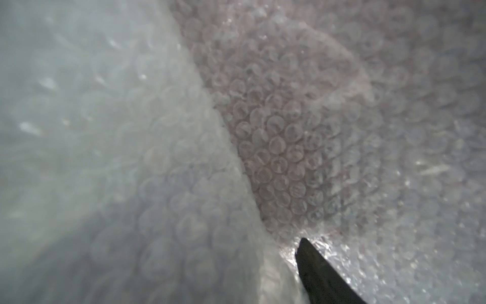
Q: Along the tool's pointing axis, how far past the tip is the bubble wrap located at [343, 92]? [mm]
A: 25 millimeters
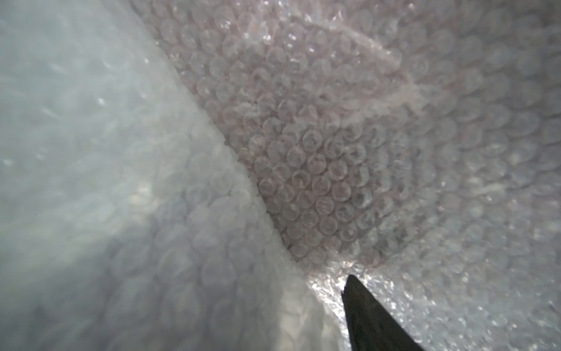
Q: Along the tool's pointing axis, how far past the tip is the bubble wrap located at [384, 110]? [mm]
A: 26 millimeters
